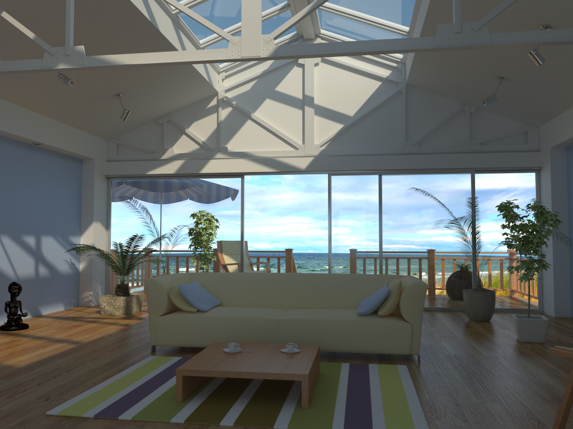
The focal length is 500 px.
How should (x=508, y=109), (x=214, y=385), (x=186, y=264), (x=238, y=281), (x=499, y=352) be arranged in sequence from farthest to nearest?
(x=186, y=264) → (x=508, y=109) → (x=238, y=281) → (x=499, y=352) → (x=214, y=385)

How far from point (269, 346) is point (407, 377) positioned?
997mm

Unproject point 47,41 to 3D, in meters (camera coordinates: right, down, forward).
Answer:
(-2.32, -1.69, 4.82)

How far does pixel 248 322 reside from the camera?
13.7 feet

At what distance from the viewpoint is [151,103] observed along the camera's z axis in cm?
708

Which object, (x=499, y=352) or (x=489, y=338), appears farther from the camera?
(x=489, y=338)

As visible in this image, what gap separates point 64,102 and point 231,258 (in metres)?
3.12

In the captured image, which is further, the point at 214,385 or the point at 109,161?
the point at 109,161

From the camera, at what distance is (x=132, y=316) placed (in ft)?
21.0

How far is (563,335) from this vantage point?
516cm

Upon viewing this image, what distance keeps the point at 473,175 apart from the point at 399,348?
12.5ft

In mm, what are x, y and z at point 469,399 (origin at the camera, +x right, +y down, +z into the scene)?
(1134, 1148, 3071)

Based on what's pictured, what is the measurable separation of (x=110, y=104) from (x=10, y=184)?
1622 millimetres

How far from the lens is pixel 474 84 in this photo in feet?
20.5

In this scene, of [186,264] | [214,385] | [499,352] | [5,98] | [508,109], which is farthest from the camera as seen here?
[186,264]

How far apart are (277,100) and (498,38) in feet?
15.1

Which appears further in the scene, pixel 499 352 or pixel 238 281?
pixel 238 281

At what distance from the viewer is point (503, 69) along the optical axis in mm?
5528

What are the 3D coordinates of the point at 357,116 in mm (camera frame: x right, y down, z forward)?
(1042, -1445, 7302)

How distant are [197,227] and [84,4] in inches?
130

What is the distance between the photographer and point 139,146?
7.72 metres

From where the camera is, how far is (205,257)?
687 cm

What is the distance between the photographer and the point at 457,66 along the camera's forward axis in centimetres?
590
